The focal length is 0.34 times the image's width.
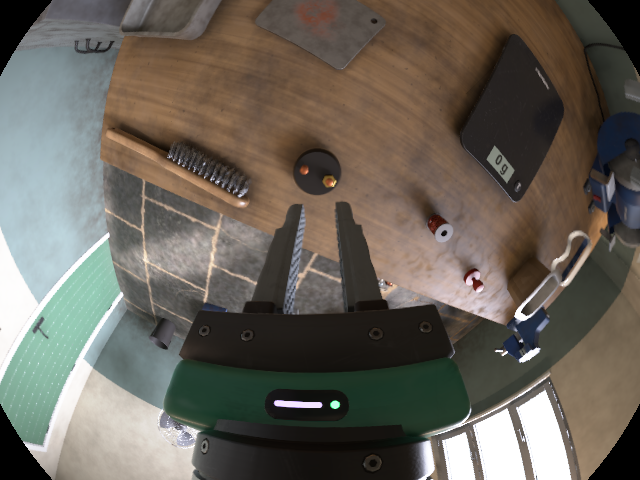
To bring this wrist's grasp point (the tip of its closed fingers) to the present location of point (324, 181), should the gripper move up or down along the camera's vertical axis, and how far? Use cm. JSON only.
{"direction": "up", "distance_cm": 4.2}

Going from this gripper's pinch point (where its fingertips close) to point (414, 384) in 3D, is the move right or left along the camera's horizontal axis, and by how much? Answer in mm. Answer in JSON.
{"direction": "right", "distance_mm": 23}

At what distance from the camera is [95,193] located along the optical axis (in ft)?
3.052

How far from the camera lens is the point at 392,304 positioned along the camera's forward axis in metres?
1.529

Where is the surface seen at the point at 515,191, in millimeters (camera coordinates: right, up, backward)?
(298, 74, -229)

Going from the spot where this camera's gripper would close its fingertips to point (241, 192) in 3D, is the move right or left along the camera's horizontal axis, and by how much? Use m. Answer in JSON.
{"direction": "left", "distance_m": 0.092}

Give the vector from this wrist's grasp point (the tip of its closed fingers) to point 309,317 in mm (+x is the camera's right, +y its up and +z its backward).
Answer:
(-3, -45, 105)

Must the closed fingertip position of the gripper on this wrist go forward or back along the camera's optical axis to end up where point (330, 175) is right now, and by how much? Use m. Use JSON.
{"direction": "forward", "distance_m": 0.060}

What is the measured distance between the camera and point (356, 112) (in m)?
0.210

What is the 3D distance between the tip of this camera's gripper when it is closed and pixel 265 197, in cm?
12.7

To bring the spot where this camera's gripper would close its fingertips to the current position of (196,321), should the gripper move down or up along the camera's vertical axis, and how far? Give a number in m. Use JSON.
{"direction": "down", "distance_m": 0.048}

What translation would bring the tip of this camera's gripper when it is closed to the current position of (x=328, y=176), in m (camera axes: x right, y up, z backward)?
(0.009, 0.047, -0.059)

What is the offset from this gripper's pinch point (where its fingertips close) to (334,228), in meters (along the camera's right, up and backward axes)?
(0.020, -0.006, -0.124)

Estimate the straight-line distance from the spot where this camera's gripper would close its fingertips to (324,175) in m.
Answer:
0.083

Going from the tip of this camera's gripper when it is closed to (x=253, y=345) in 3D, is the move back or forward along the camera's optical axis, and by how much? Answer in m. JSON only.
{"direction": "back", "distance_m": 0.113}

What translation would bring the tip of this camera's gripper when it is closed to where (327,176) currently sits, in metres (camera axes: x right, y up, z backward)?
(0.008, 0.047, -0.059)

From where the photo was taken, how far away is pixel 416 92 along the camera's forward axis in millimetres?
192
